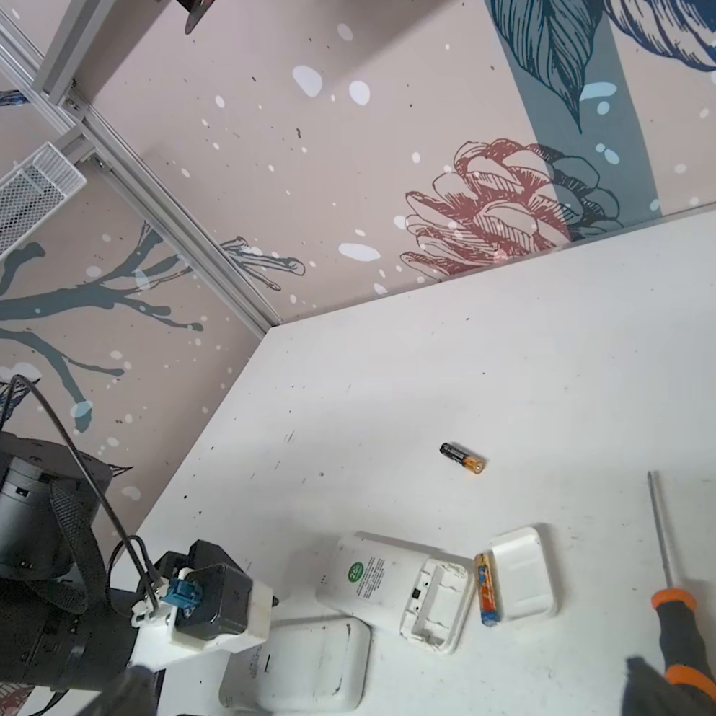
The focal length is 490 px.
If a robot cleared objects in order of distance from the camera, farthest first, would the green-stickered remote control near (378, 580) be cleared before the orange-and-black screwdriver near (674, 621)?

Yes

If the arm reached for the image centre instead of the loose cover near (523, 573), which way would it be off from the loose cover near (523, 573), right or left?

Left

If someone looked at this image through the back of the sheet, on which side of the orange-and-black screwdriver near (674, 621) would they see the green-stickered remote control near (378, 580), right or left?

Right

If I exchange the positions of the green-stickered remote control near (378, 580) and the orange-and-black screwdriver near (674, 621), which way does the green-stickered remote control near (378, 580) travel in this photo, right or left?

Right

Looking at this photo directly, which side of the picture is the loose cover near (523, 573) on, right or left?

Right

